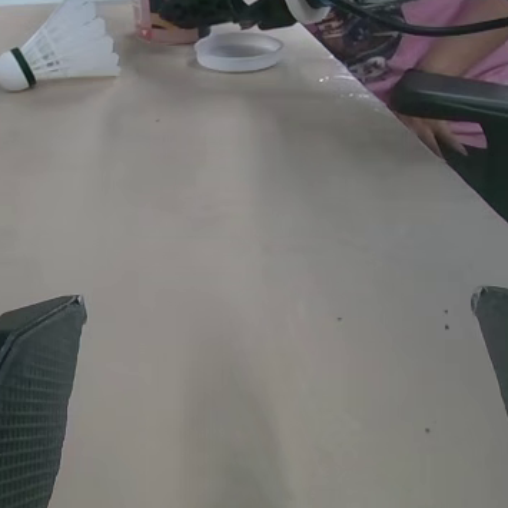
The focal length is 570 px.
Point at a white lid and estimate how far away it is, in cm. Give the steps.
Position in the image: (238, 52)
Edge pixels: (196, 52), (281, 52)
Apparent size = 281 - 196 = 85 px
True size ≈ 6.6 cm
Depth = focal length × true size / apparent size = 570 × 6.6 / 85 = 44.3 cm
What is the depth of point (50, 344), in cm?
8.4
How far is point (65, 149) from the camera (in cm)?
31.5
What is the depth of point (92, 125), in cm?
34.3
